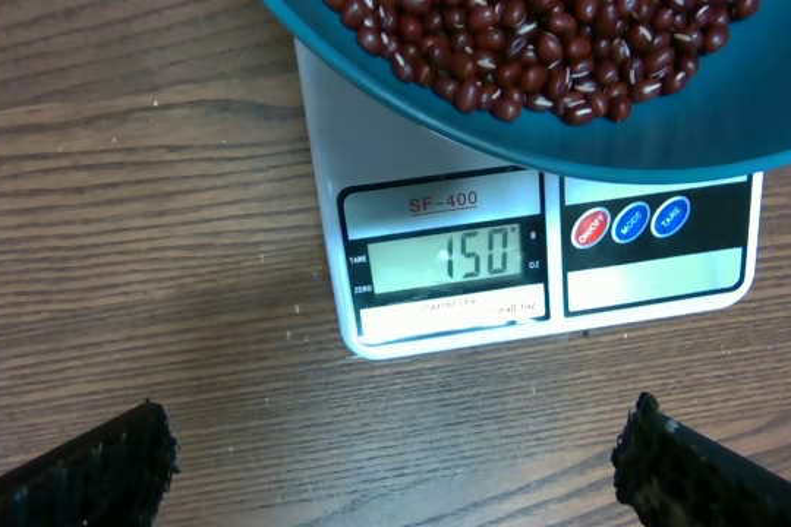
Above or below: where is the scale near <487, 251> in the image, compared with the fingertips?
Above

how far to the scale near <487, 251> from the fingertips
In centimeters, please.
About 8.3 cm

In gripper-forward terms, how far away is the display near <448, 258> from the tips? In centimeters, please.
About 7.6 cm

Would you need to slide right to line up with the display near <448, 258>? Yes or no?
Yes

